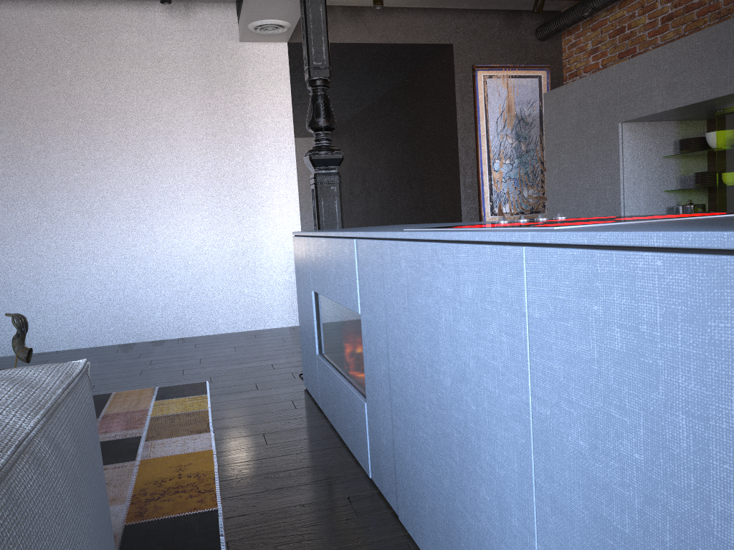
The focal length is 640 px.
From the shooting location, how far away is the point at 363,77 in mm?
6873

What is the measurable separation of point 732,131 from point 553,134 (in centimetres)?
147

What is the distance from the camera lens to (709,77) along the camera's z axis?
11.5 feet

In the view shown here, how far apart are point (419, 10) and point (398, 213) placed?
261 cm

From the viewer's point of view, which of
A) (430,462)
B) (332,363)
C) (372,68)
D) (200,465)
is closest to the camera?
(430,462)

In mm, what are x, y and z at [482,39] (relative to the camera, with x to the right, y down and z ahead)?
(1053, -2193, 5817)

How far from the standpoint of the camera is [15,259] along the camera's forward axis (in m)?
4.95

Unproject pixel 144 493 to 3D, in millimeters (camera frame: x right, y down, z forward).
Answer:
(-750, 721, 2142)

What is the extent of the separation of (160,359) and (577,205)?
128 inches

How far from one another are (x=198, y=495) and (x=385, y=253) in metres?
1.05

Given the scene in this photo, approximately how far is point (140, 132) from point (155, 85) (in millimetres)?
393

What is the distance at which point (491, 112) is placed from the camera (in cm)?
583

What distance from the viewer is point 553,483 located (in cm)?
97

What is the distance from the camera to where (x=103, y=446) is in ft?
8.68

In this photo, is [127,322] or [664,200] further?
[127,322]

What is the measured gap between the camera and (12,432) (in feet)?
2.65

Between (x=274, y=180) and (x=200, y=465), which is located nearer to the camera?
(x=200, y=465)

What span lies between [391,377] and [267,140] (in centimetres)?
400

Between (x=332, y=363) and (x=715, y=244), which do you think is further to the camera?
(x=332, y=363)

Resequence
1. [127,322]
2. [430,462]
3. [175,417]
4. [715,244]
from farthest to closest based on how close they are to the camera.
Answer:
[127,322]
[175,417]
[430,462]
[715,244]

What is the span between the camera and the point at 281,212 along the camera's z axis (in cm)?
546

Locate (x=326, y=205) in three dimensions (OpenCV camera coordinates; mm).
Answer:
(-229, -414, 3592)

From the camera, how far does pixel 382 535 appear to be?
177cm
